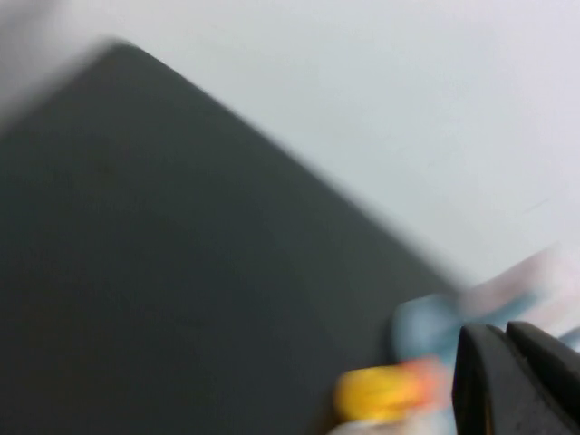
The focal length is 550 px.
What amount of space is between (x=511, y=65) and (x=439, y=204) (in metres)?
0.177

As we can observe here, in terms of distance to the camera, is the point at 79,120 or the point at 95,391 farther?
the point at 79,120

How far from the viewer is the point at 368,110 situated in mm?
622

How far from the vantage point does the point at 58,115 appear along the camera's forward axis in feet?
1.483

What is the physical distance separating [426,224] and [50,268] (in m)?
0.475

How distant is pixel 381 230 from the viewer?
24.51 inches

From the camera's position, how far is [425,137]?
632mm

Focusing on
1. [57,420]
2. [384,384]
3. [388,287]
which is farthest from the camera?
[388,287]

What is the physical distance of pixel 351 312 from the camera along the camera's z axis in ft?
1.570

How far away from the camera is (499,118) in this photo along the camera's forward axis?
0.613 metres

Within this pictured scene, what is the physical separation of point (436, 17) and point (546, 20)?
0.108 metres

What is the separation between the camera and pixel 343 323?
46.1 cm

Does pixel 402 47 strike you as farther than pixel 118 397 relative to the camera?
Yes

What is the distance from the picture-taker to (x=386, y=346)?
47.4 cm

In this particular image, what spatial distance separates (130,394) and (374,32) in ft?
1.436

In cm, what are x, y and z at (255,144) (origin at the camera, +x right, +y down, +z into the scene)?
(-4.0, -8.5, 59.8)

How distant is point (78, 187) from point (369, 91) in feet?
1.117

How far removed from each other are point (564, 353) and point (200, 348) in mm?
282

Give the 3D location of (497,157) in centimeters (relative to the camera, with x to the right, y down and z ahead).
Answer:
(23.6, -7.6, 63.6)

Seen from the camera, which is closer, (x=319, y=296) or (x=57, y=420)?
(x=57, y=420)

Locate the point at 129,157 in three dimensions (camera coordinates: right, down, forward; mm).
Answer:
(-135, -55, 459)

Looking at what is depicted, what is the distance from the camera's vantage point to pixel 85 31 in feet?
1.967

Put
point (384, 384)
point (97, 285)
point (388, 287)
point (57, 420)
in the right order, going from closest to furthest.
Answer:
point (57, 420) → point (97, 285) → point (384, 384) → point (388, 287)
